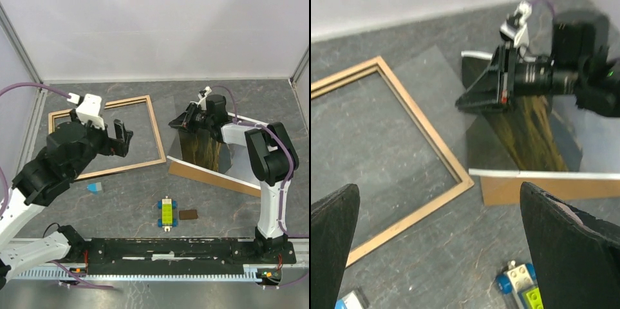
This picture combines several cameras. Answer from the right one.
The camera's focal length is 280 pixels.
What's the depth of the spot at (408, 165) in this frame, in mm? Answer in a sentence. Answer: In camera coordinates, the spot at (408, 165) has a depth of 503 millimeters.
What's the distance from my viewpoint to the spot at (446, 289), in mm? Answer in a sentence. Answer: The spot at (446, 289) has a depth from the camera of 431 millimeters.
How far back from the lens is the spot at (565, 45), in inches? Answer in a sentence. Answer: The depth of the spot at (565, 45) is 15.5 inches.
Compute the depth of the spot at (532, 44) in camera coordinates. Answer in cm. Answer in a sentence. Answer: The spot at (532, 44) appears at a camera distance of 69.5 centimeters.
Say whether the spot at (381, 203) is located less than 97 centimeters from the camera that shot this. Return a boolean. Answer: True
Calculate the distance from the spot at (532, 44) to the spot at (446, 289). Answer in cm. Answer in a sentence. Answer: In the real scene, the spot at (532, 44) and the spot at (446, 289) are separated by 58.0 centimeters, point to point.
